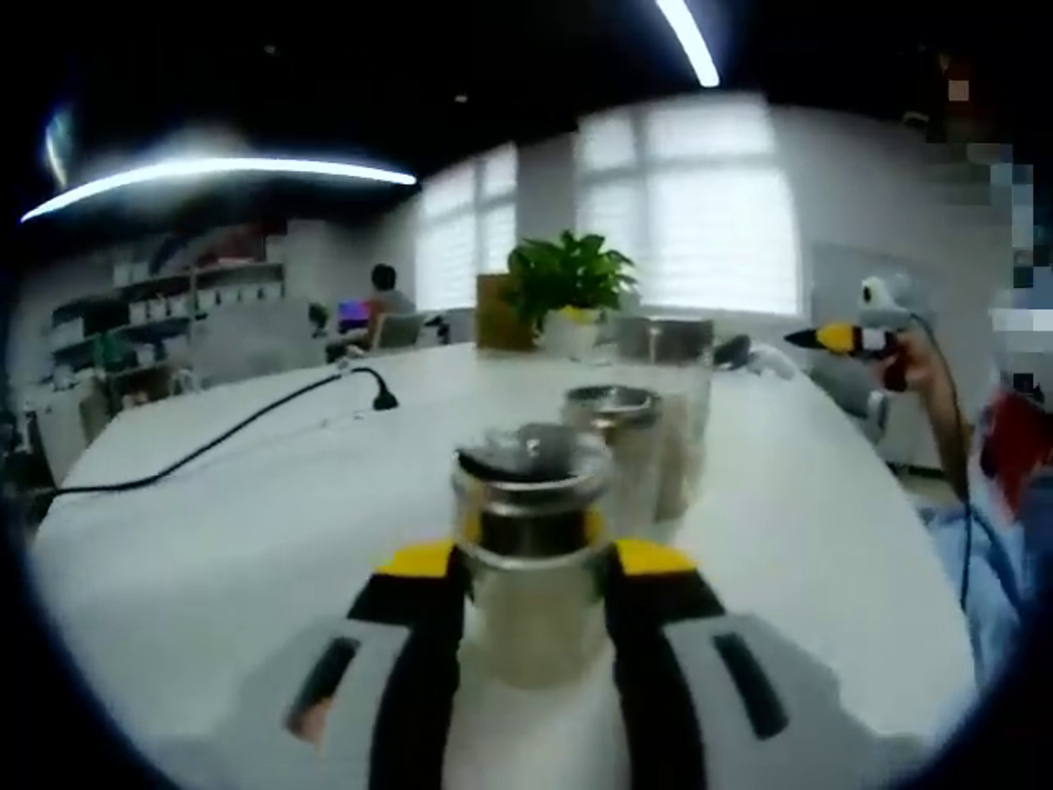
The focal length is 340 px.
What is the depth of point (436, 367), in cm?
79.6
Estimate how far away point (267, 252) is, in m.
3.328
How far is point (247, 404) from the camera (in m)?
0.466
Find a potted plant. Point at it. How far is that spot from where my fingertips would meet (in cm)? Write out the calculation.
Where the fingertips would meet: pixel (529, 523), depth ≈ 12.4 cm
Potted plant: pixel (565, 280), depth ≈ 91.6 cm
Ahead = object depth - fingertip depth = 91.6 - 12.4 = 79.2 cm
Right of the fingertips ≈ 8.1 cm
Down from the fingertips ≈ -35.6 cm
Straight-line distance = √(ahead² + right² + down²) = √(79.2² + 8.1² + (-35.6)²) = 87.2 cm
